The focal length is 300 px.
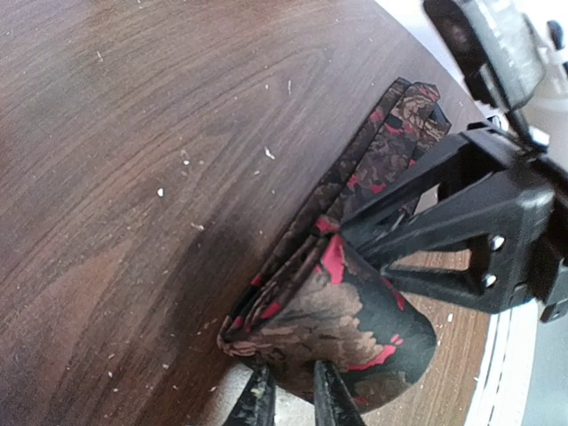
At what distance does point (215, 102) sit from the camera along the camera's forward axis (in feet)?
0.539

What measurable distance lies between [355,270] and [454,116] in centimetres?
34.5

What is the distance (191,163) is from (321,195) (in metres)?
0.078

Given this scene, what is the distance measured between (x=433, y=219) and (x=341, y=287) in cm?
5.0

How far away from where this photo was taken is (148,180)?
131 millimetres

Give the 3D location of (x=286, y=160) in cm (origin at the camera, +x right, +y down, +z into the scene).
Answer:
(-0.4, -3.6, 17.4)

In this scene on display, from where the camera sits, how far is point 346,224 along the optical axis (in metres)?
0.145

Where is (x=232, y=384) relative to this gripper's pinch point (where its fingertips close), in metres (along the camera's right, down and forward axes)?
(-0.028, 0.021, 0.026)

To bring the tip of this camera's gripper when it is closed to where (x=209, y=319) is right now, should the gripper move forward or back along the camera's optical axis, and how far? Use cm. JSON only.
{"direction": "forward", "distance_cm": 3.1}

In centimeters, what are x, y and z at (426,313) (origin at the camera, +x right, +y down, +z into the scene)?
(9.5, 6.5, 19.0)

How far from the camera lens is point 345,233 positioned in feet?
0.477

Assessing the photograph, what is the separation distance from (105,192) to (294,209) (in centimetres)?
9.9

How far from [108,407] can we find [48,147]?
4.82 inches

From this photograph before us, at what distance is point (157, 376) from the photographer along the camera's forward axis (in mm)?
105

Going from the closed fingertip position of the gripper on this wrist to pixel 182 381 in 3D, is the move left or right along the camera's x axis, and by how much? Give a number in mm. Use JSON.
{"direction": "left", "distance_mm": 48}

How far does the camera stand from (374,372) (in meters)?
0.086

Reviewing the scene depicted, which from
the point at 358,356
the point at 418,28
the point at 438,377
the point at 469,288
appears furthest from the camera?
the point at 418,28

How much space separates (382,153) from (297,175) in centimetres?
7.4

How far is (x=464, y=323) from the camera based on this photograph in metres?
0.209

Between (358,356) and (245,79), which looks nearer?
(358,356)

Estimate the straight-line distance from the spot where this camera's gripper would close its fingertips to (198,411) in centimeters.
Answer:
5.3

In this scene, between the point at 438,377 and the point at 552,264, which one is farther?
the point at 438,377

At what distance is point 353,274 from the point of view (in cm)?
8.8

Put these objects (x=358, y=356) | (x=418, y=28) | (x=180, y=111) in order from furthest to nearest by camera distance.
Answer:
(x=418, y=28) > (x=180, y=111) > (x=358, y=356)

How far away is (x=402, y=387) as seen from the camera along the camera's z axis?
8.8 centimetres

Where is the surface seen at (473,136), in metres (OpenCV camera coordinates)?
(0.092, -0.043, 0.128)

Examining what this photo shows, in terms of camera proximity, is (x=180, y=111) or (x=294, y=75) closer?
(x=180, y=111)
